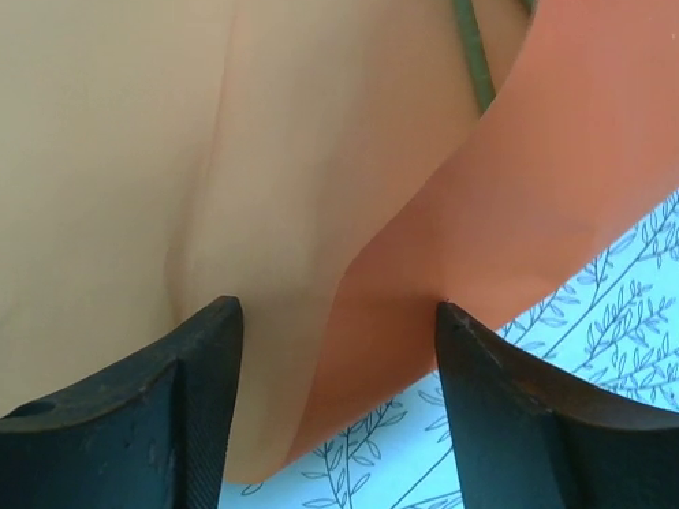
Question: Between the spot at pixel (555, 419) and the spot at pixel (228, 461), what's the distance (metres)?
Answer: 0.112m

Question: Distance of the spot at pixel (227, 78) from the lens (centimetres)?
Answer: 15.0cm

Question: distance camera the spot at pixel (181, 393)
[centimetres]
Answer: 9.6cm

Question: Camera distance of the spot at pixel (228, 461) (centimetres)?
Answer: 15.4cm

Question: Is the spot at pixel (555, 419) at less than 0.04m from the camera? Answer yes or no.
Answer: no

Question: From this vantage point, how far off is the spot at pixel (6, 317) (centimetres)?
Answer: 14.5cm

